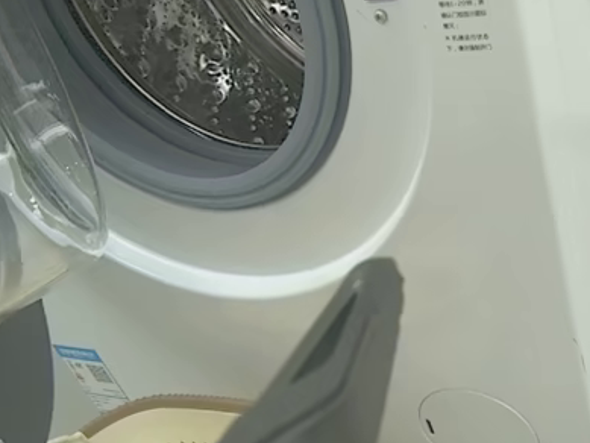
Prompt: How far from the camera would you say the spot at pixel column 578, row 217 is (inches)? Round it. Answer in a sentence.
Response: Along the camera's viewing axis, the spot at pixel column 578, row 217 is 19 in out.

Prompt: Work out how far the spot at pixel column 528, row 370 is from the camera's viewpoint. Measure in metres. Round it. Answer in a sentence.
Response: The estimated depth of the spot at pixel column 528, row 370 from the camera is 0.56 m.

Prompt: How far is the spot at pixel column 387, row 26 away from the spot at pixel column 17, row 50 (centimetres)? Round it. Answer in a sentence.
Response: The vector from the spot at pixel column 387, row 26 to the spot at pixel column 17, row 50 has a length of 21 cm.

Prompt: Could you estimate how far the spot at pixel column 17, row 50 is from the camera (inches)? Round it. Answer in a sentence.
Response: The distance from the camera to the spot at pixel column 17, row 50 is 20 in.

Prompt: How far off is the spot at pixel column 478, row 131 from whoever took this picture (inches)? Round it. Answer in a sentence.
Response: In this image, the depth of the spot at pixel column 478, row 131 is roughly 18 in.

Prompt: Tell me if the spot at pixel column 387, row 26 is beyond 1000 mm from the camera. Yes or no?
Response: no

